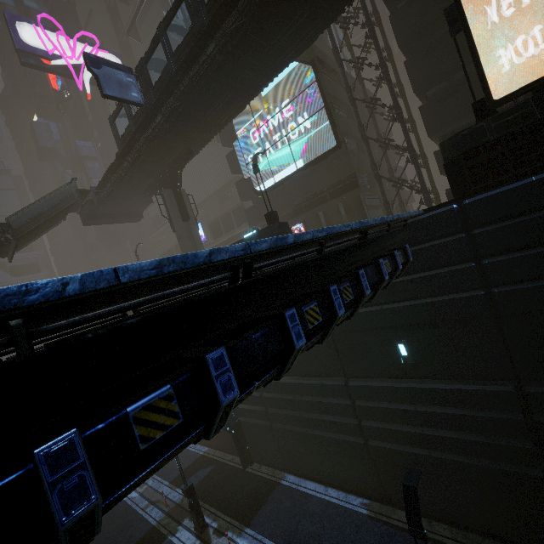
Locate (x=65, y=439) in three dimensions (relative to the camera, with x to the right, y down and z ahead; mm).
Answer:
(-1367, 1113, 1804)

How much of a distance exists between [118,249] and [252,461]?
5210 cm

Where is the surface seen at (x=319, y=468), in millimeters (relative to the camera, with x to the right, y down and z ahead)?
(2558, 10671, 14750)

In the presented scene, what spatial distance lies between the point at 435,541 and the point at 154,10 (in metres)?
58.4

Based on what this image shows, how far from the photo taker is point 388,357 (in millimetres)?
10992

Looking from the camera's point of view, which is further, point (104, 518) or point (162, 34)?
point (104, 518)

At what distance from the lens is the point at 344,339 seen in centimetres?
1206

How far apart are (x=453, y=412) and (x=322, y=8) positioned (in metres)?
18.7

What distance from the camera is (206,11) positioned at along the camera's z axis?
44.2ft

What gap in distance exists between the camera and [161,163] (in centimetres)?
2273

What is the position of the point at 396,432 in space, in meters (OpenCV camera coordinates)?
(5.14, 6.61, 11.23)

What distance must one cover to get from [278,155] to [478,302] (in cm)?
2005

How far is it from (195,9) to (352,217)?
51.1ft

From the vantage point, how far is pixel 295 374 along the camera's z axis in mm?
14359

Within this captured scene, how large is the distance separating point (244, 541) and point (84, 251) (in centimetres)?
6889

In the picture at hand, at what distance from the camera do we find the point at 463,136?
339 inches

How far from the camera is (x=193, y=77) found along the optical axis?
15.4 metres

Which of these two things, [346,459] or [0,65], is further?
[0,65]

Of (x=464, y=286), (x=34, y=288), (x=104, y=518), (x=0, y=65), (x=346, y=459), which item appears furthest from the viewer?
(x=0, y=65)

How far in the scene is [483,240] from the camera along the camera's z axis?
815cm

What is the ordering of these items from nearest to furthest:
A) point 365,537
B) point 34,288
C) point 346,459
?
point 34,288, point 365,537, point 346,459

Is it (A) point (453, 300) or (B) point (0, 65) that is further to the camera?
(B) point (0, 65)

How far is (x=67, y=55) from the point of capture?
37500mm
